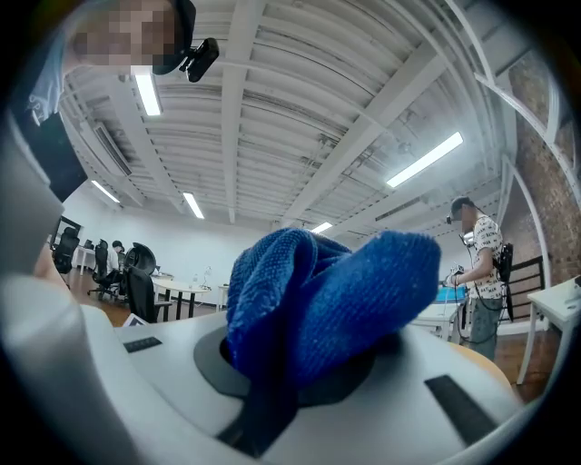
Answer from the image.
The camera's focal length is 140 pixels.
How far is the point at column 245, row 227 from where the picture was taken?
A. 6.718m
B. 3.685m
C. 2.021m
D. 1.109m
B
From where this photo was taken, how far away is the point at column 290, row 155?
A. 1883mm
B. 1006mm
A
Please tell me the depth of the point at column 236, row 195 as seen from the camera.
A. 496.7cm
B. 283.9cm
B
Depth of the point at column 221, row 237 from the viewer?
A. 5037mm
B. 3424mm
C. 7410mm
B
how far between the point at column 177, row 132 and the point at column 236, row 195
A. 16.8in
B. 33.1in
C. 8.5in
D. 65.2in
D
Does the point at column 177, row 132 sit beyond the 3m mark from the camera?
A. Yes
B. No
B
